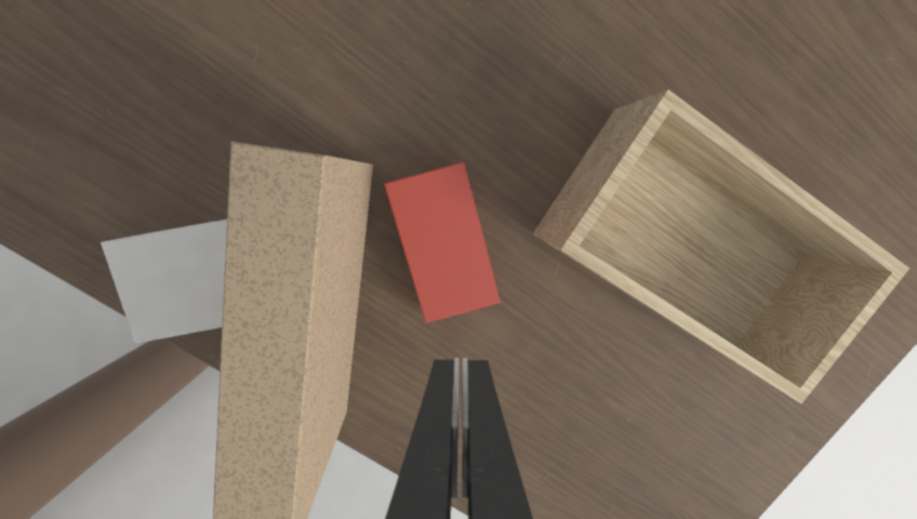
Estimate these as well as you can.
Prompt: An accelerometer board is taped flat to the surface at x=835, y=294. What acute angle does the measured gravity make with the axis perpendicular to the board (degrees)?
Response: 90°

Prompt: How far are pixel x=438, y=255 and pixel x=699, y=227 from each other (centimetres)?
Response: 18.5 centimetres

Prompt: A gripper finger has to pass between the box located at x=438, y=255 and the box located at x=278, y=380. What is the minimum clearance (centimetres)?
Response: 1.1 centimetres

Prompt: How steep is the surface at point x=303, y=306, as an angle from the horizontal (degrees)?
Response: 0°

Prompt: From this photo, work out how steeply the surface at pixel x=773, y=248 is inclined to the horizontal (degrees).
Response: 0°

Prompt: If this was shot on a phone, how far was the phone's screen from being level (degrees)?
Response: 11°

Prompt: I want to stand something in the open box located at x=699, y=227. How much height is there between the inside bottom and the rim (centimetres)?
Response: 6.1 centimetres

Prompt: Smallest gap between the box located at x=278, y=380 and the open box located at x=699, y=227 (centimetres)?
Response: 11.6 centimetres

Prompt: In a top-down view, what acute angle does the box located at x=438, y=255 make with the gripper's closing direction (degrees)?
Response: 74°

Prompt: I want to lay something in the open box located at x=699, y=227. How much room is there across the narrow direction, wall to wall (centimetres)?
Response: 8.5 centimetres

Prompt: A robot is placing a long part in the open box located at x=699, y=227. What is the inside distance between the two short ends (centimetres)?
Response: 16.8 centimetres

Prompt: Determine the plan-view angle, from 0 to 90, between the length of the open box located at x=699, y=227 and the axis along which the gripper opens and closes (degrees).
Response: 32°

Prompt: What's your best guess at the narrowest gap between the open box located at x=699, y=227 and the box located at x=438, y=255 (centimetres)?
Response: 3.6 centimetres

